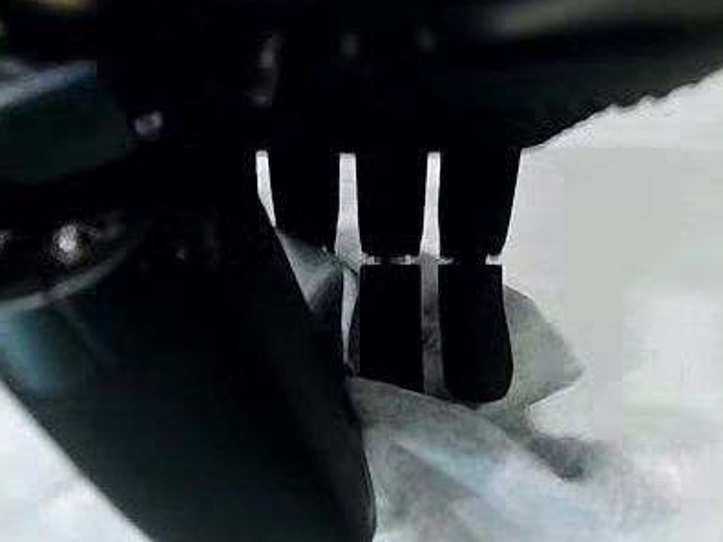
Is pixel (335, 260) further away from the camera than pixel (267, 302)?
Yes.
Estimate how far from the lens pixel (619, 90) is. Measure in mm. Reply in plain English.
Measured from the camera, pixel (619, 90) is 70 mm away.
Compute the depth of pixel (19, 364) in camera coordinates. Measure in mm. Reply in plain English.
The distance between the camera and pixel (19, 364) comes out to 56 mm.
Say the depth of pixel (475, 429). Measure in mm. Reply in plain English.
Pixel (475, 429) appears at a camera distance of 116 mm.
depth check: pixel (488, 448) beyond pixel (170, 491)?
Yes.
Pixel (19, 364) to pixel (619, 90), how far, in mm? Reply in plain English.
The vector from pixel (19, 364) to pixel (619, 90) has a length of 76 mm.
